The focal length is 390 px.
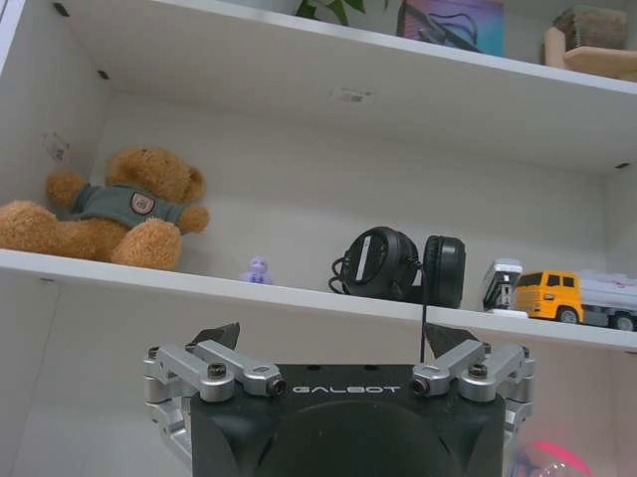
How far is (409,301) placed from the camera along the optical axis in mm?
466

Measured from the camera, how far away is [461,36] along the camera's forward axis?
1.964ft

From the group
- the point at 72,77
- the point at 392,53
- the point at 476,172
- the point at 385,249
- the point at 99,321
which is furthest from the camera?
the point at 476,172

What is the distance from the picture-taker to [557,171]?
76.5 cm

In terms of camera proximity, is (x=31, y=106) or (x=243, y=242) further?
(x=243, y=242)

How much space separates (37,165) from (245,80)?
0.32 m

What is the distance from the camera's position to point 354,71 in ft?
1.82

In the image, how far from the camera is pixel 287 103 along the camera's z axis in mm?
657

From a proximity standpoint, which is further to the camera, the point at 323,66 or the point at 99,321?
the point at 99,321

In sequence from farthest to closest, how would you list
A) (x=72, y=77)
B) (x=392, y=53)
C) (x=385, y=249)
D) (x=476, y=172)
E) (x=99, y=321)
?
(x=476, y=172) → (x=99, y=321) → (x=72, y=77) → (x=392, y=53) → (x=385, y=249)

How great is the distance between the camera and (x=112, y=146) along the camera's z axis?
0.67 metres

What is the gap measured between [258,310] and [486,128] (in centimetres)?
49.0

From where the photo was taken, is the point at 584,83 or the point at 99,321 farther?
the point at 99,321

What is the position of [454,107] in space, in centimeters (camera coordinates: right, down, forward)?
(22.1, -21.1, 61.2)

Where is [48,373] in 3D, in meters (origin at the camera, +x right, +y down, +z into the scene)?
(-0.403, 0.200, 0.588)

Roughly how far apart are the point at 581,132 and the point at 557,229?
18.9 centimetres

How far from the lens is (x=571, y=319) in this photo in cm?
56.1

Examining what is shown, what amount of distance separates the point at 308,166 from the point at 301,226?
112mm

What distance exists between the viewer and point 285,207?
684 millimetres

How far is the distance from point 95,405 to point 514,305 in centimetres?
66.8

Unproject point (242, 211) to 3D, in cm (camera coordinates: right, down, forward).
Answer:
(-12.3, -5.3, 67.3)

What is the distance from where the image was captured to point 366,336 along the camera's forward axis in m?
0.66

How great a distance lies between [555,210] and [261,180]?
1.853ft
